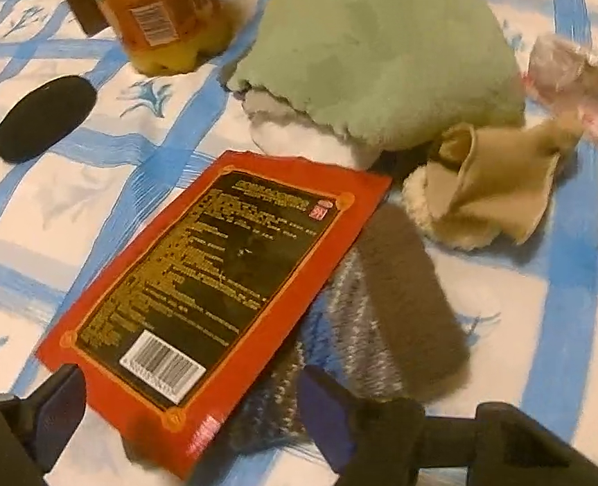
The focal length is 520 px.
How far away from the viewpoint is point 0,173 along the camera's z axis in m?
0.324

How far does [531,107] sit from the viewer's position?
11.20 inches

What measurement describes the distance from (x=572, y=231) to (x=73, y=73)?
0.382 m

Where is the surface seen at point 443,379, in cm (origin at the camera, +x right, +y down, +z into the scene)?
(6.2, 5.6, 20.7)

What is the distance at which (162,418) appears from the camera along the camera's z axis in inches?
7.29

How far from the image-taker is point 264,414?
190 mm

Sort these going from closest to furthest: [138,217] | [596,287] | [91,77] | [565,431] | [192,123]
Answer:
[565,431] → [596,287] → [138,217] → [192,123] → [91,77]

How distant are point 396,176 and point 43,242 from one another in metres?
0.207

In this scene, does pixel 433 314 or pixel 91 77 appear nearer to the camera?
pixel 433 314

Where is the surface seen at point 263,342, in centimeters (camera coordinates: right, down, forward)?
(-1.3, 3.9, 20.0)

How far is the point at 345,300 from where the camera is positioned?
20.6 centimetres

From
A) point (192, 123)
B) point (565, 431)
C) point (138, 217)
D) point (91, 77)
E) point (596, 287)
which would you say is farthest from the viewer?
point (91, 77)

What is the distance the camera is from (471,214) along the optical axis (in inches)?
8.45

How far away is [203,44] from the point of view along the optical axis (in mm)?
352

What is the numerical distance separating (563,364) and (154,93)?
0.304 m

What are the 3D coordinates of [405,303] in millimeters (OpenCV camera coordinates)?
(42, 23, 200)

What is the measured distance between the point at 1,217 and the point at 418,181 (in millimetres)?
258

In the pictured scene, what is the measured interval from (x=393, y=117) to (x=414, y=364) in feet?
0.368

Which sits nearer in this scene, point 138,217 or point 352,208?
point 352,208

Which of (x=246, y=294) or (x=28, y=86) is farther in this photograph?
(x=28, y=86)

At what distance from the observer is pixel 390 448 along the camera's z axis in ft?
0.272

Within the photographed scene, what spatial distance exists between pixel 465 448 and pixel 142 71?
0.355m

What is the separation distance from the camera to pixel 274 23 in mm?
293
